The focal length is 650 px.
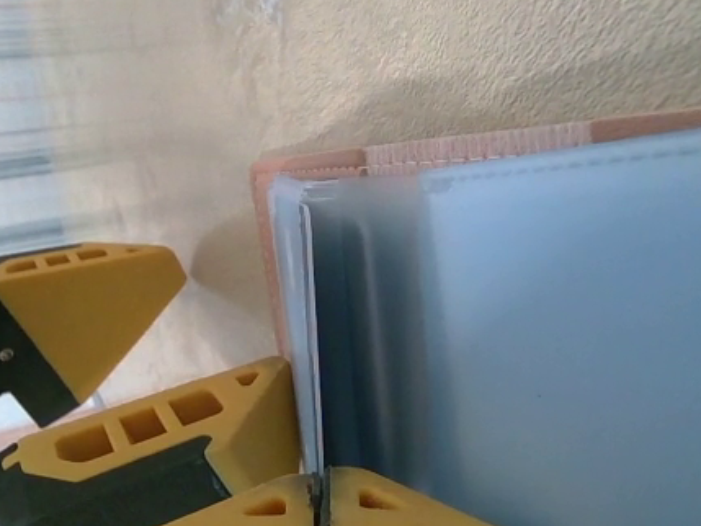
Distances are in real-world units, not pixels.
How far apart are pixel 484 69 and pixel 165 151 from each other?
0.17m

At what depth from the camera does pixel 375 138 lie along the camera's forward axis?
111 millimetres

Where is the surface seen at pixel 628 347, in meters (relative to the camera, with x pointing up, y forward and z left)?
(-0.009, 0.069, -0.029)

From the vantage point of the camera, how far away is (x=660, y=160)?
63 mm

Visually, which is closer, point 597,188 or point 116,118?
point 597,188

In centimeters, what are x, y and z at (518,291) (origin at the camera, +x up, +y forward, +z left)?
(-0.4, 8.1, -2.1)

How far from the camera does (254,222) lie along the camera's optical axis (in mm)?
168

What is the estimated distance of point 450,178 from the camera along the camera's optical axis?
0.09 metres

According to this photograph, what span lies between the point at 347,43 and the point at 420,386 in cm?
6.0

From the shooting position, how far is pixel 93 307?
22.1 centimetres

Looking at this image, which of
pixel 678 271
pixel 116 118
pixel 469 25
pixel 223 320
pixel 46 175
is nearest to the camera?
pixel 678 271

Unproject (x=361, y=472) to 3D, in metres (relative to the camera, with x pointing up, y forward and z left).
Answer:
(-0.029, 0.089, -0.002)

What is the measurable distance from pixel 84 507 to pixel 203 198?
0.373 ft

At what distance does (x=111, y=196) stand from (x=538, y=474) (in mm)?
310

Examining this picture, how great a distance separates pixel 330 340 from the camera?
0.364 feet

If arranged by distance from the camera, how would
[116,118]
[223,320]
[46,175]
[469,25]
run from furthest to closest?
[46,175] → [116,118] → [223,320] → [469,25]

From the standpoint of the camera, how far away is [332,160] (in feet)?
0.40

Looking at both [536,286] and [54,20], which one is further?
[54,20]

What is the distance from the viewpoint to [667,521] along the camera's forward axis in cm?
6.8

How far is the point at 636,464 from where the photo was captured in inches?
2.78

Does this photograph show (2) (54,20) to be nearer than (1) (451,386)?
No
